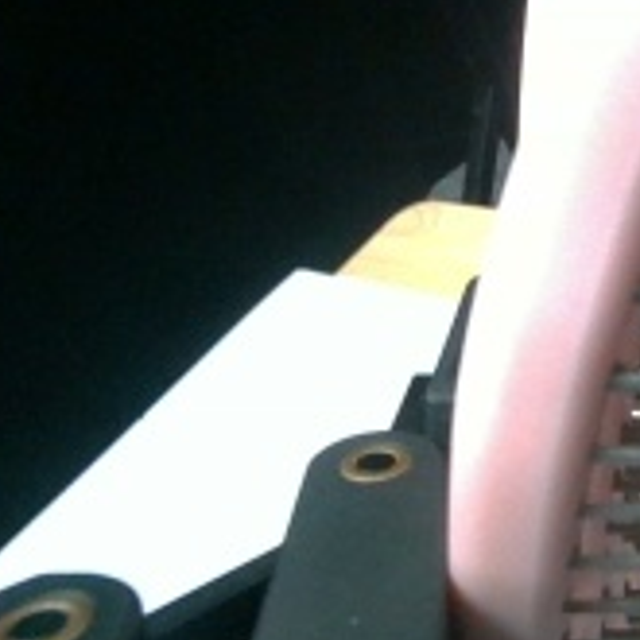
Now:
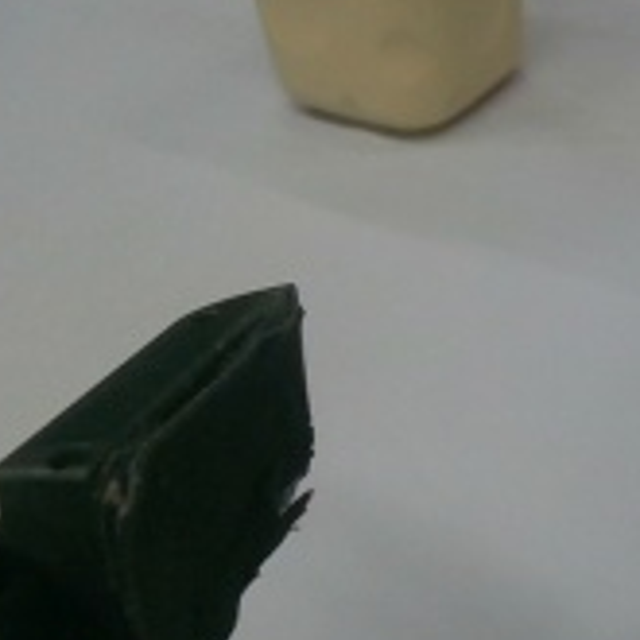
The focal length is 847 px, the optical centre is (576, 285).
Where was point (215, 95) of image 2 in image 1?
out of view
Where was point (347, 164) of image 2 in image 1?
out of view
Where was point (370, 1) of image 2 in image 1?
out of view
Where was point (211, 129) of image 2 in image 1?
out of view
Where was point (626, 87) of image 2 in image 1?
out of view
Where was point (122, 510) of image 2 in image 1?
on the gripper
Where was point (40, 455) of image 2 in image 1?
on the gripper
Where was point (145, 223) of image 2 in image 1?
out of view
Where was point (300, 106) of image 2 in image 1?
out of view
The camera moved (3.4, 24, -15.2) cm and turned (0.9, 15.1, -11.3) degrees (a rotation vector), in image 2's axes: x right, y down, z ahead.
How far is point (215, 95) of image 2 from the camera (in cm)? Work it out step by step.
In image 1: out of view, so can't triangulate
Depth by eye ~ 35.4 cm
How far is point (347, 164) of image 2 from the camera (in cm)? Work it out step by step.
In image 1: out of view, so can't triangulate
Depth by eye ~ 30.7 cm
